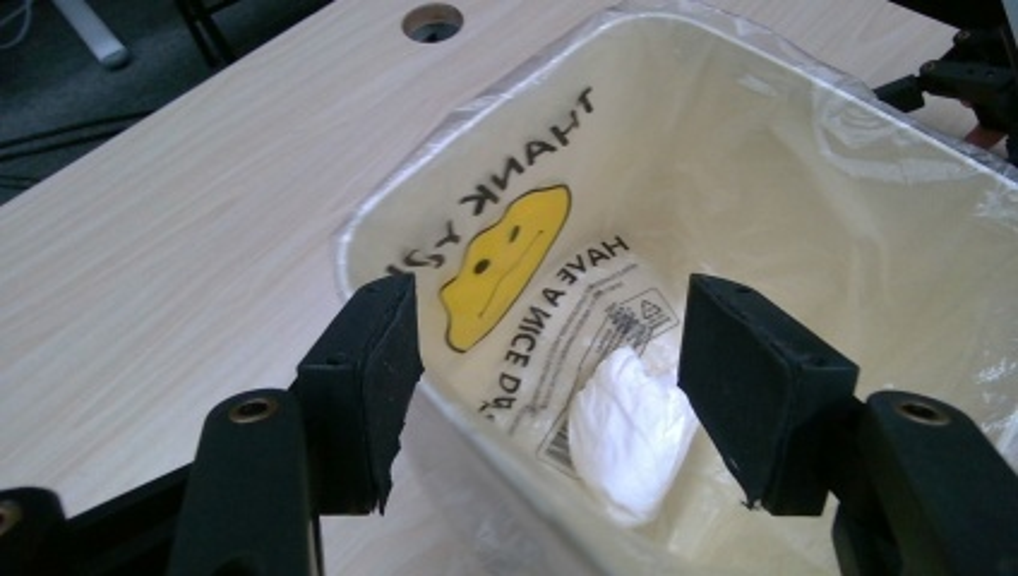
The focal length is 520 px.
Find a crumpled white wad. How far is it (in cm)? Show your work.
Pixel: (630, 426)
Endpoints: (596, 496), (654, 375)
Apparent size = √((654 - 596)² + (496 - 375)²) = 134 px
True size ≈ 6.7 cm
Depth = focal length · true size / apparent size = 520 · 6.7 / 134 = 26.0 cm
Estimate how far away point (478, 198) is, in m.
0.191
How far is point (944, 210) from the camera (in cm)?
16.0
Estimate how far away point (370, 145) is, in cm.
35.6
